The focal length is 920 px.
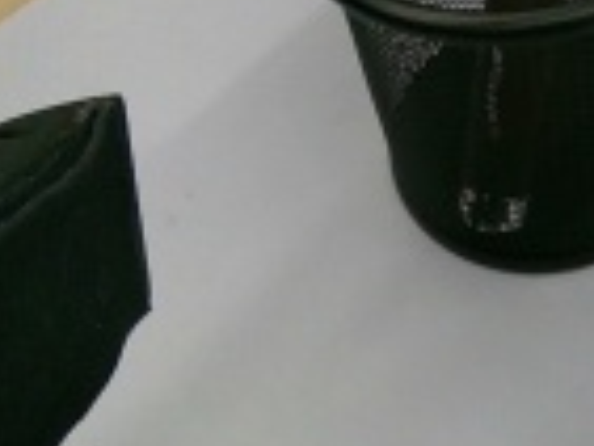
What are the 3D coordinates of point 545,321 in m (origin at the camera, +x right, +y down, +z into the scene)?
(0.060, 0.025, 0.220)

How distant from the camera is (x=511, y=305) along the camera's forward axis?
0.736 feet

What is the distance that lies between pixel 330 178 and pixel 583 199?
0.079 m

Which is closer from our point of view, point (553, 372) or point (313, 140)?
point (553, 372)

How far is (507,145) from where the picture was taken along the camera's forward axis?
0.600 feet

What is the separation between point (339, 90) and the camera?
0.273m

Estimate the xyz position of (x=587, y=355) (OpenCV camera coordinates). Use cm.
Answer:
(6.9, 3.2, 21.2)

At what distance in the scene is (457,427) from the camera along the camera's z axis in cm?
21.4

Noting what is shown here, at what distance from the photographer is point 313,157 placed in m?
0.263

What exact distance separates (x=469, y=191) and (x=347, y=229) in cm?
5.0

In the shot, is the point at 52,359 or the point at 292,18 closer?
the point at 52,359

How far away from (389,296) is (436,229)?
0.020m

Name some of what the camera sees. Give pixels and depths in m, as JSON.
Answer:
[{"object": "cup", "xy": [537, 107], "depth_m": 0.170}]

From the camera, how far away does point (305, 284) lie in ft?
0.799

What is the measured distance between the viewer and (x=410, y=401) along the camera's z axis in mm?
220

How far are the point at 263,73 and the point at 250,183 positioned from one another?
3.9 centimetres

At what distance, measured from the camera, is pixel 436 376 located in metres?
0.221

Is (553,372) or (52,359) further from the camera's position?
(553,372)
